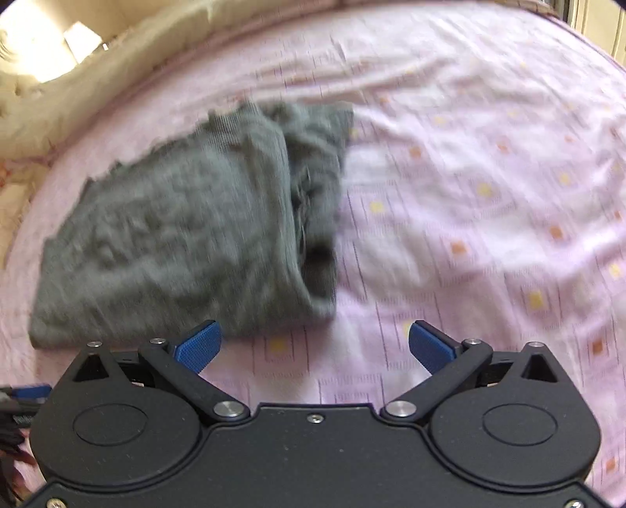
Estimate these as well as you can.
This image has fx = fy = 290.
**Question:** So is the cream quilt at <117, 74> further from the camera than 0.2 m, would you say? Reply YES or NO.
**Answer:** YES.

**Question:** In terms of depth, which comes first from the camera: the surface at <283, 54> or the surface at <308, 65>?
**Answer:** The surface at <308, 65>, I think.

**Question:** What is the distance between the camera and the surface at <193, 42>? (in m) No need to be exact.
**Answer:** Estimated at 0.48 m.

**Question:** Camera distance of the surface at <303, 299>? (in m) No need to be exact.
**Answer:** It's roughly 0.17 m from the lens.

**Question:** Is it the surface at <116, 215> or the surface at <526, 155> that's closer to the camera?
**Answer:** The surface at <526, 155> is in front.

